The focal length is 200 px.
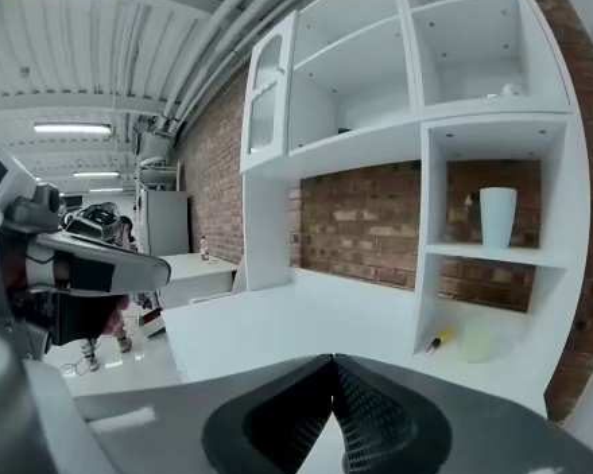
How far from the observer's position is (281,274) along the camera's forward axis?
99.3cm

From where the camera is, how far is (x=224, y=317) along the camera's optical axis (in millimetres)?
637

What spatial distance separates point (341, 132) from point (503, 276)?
67.8 centimetres

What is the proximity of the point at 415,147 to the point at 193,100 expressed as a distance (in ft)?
8.767

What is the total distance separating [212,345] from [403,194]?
2.466ft

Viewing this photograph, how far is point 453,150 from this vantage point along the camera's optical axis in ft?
1.264

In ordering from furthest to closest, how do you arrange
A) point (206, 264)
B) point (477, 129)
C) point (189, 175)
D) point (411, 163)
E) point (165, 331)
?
point (189, 175) > point (165, 331) > point (206, 264) > point (411, 163) > point (477, 129)

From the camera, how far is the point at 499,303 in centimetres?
40.7

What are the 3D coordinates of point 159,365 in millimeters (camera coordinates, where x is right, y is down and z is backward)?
(-1158, 986, -1356)

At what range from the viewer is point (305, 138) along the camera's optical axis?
2.226ft

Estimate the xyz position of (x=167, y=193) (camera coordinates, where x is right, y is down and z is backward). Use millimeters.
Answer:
(-1635, -574, -2468)

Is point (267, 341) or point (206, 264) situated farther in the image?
point (206, 264)

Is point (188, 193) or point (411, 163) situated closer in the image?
point (411, 163)

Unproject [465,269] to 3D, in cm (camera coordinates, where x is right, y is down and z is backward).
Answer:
(52.7, 9.3, -49.7)

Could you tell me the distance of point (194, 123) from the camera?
8.726 ft

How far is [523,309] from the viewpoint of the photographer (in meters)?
0.348

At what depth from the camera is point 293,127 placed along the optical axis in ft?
2.114

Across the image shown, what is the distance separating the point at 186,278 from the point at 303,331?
1.032m

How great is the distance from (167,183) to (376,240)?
3436mm

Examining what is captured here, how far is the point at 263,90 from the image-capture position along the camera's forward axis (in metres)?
0.732

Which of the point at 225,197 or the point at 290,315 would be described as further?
the point at 225,197

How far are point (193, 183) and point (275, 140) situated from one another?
234.7 cm

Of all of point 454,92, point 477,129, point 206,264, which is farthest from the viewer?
point 206,264
